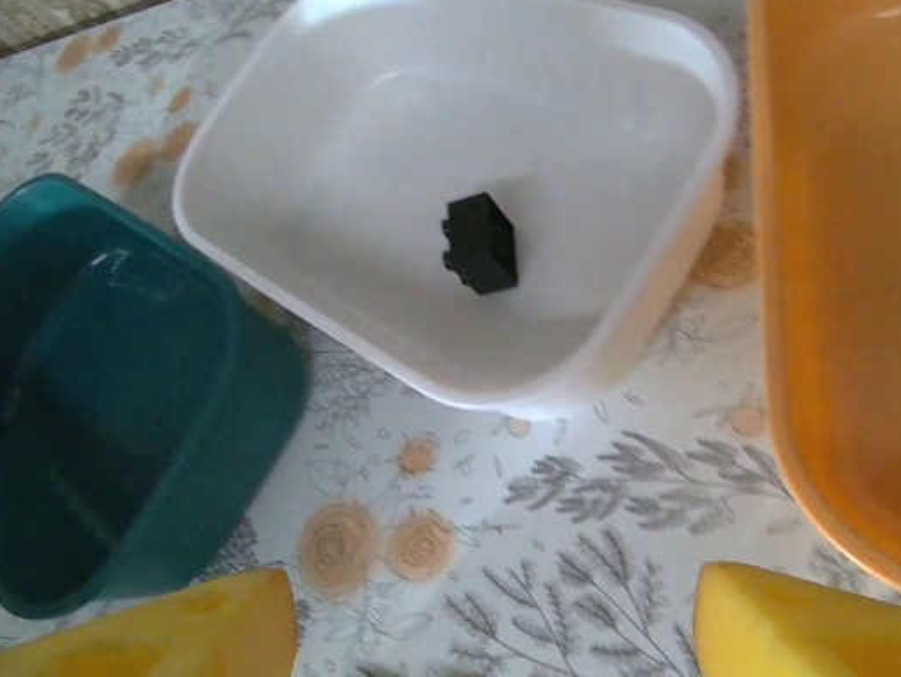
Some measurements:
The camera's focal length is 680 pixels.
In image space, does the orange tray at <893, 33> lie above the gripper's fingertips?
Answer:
yes
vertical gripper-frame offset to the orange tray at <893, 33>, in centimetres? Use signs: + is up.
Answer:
+7.0
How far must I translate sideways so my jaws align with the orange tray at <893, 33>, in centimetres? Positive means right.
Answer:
+16.3
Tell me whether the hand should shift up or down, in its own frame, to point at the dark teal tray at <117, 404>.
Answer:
down
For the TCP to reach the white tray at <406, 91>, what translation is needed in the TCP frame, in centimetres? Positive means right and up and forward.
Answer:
(-4.3, +3.9, +32.8)
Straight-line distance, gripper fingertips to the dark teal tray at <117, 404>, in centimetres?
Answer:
35.8
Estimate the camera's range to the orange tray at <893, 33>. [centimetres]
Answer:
26.9
